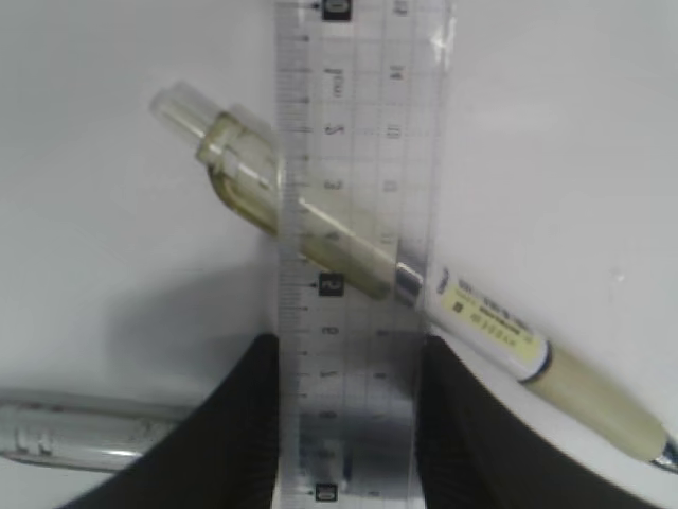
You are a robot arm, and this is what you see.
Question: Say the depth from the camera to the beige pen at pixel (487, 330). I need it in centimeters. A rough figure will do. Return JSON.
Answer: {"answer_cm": 11}

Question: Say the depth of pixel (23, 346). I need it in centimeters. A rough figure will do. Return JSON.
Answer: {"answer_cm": 12}

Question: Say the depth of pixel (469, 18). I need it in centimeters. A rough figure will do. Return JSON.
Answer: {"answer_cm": 10}

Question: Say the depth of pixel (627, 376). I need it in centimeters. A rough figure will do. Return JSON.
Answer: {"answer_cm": 12}

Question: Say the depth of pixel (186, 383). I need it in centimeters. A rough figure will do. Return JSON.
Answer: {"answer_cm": 12}

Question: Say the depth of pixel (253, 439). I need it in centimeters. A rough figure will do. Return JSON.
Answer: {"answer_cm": 9}

